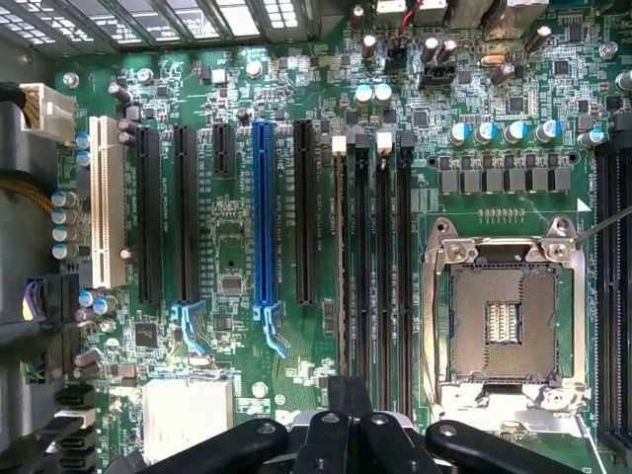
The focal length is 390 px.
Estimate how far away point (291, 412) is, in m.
0.201
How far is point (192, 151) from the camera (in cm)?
19.8
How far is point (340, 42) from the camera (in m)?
0.196
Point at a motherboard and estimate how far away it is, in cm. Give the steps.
Position in the image: (365, 202)
Edge pixels: (55, 232), (618, 237)
Size in pixels = sqrt((618 - 55)^2 + (237 - 232)^2) = 563 px
Real size ≈ 27.9 cm
Depth = focal length * real size / size in pixels = 390 * 27.9 / 563 = 19.3 cm
